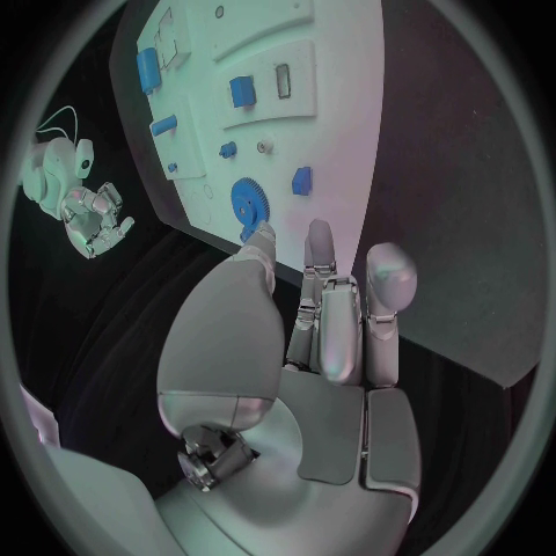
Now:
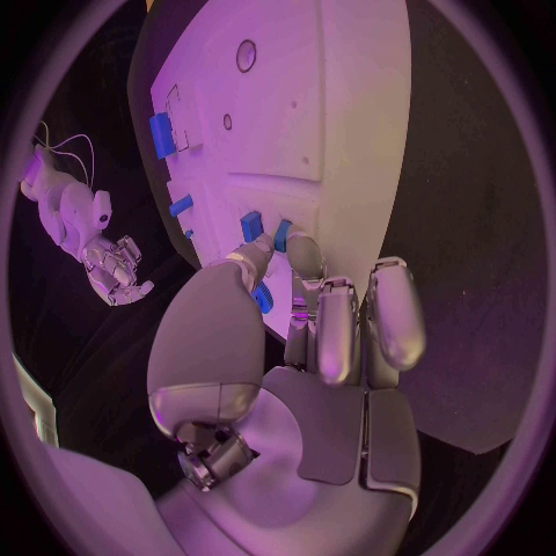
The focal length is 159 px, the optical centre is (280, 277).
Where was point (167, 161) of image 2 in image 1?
[150, 101]
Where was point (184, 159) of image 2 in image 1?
[169, 84]
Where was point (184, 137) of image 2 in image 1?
[173, 46]
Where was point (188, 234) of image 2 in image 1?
[171, 169]
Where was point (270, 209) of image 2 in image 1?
[263, 67]
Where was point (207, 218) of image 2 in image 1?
[192, 134]
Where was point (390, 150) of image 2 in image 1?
out of view
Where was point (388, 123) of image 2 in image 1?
out of view
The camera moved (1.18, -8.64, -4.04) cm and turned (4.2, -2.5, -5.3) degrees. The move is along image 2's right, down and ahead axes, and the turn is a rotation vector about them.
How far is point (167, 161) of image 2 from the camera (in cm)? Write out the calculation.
Match in image 1: (150, 101)
Lens distortion: too large to triangulate
Depth by eye ≈ 23.4 cm
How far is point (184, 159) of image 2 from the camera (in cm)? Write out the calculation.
Match in image 1: (169, 84)
Lens distortion: too large to triangulate
Depth by eye ≈ 19.3 cm
